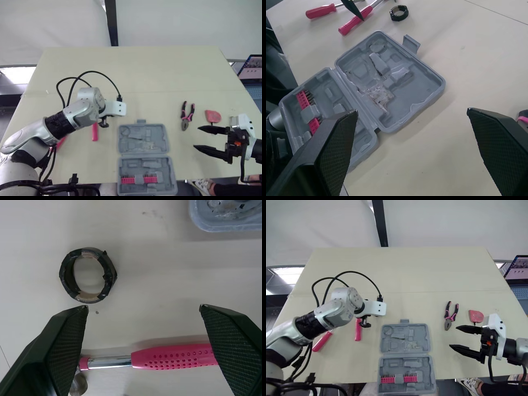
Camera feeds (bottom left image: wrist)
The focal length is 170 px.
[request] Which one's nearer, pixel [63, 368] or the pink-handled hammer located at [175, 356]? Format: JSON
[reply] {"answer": "pixel [63, 368]"}
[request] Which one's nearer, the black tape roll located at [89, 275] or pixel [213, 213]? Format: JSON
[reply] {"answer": "pixel [213, 213]"}
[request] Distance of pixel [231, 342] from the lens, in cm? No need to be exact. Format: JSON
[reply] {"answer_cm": 7}
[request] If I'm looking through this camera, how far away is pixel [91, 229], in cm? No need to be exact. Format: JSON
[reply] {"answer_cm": 13}
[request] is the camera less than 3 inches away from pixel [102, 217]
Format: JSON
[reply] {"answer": false}
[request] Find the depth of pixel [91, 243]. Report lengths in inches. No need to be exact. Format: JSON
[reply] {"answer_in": 5}
